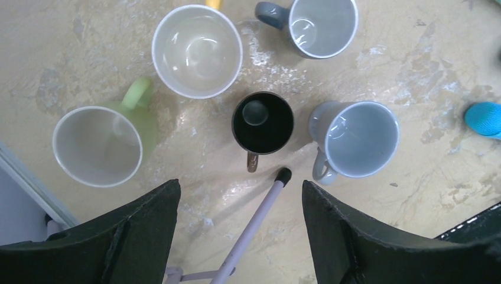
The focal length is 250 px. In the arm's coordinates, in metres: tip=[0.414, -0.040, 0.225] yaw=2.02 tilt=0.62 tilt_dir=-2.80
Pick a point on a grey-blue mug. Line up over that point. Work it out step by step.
Grey-blue mug: at (317, 23)
Where the gripper would land: (236, 140)
Gap right in the image ≈ 0.101 m
Gap up in the image ≈ 0.133 m
Image right, in the arm's axes = (cos(yaw), sin(yaw)) = (cos(2.02), sin(2.02)) = (-0.434, 0.901)
Image up, in the arm's axes = (-sin(yaw), cos(yaw)) = (-0.901, -0.434)
Move = gap right × image right + gap up × image up = 0.101 × (-0.434, 0.901) + 0.133 × (-0.901, -0.434) = (-0.164, 0.033) m
New position = tip + move = (0.414, -0.040) + (-0.164, 0.033) = (0.250, -0.007) m
Distance to move = √((-0.164)² + 0.033²) = 0.167 m
Lined up already (within 0.02 m)? 0.167 ≥ 0.02, so no
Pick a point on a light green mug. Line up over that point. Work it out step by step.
Light green mug: at (105, 136)
Where the gripper would land: (236, 140)
Gap right in the image ≈ -0.170 m
Gap up in the image ≈ -0.009 m
Image right, in the arm's axes = (cos(yaw), sin(yaw)) = (cos(2.02), sin(2.02)) = (-0.434, 0.901)
Image up, in the arm's axes = (-sin(yaw), cos(yaw)) = (-0.901, -0.434)
Move = gap right × image right + gap up × image up = -0.170 × (-0.434, 0.901) + (-0.009) × (-0.901, -0.434) = (0.082, -0.149) m
New position = tip + move = (0.414, -0.040) + (0.082, -0.149) = (0.496, -0.189) m
Distance to move = √(0.082² + (-0.149)²) = 0.170 m
Lined up already (within 0.02 m)? 0.170 ≥ 0.02, so no
